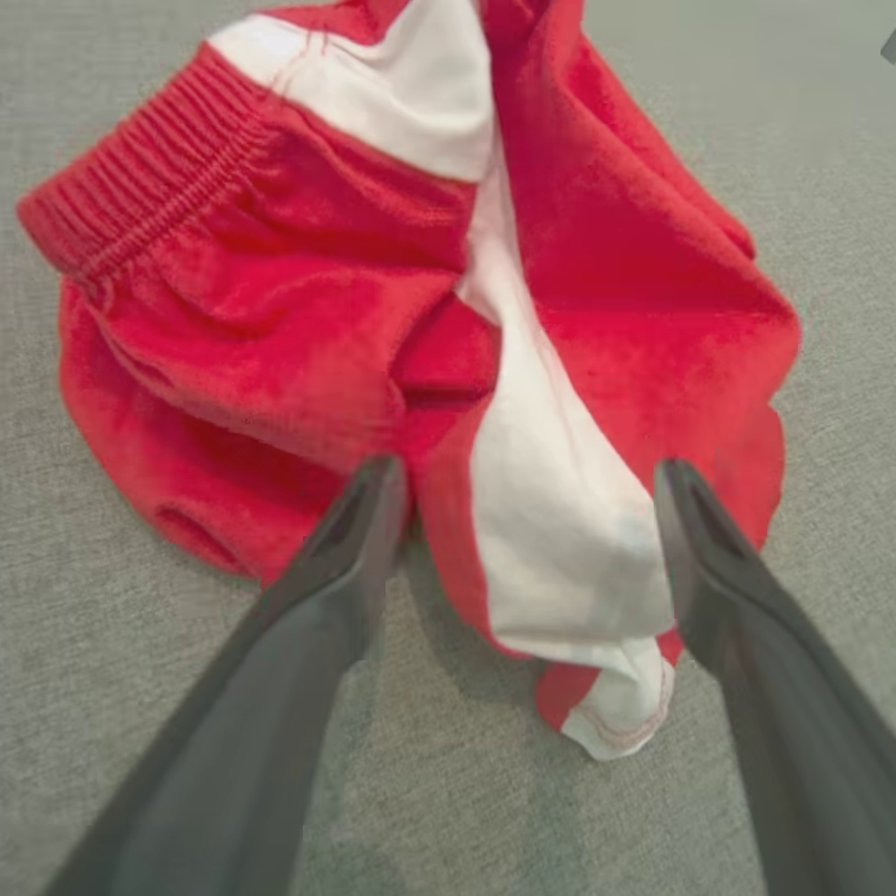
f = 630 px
Question: What's the z-distance of the elastic waistband at [139, 182] from the camera?
Answer: The camera sees the elastic waistband at [139, 182] at a depth of 11.0 centimetres.

Question: what length is the elastic waistband at [139, 182]
Answer: At its longest, the elastic waistband at [139, 182] measures roughly 5.0 centimetres.

Question: I'd like the distance from the camera to the garment at [391, 246].
Answer: In camera coordinates, the garment at [391, 246] has a depth of 12.9 centimetres.

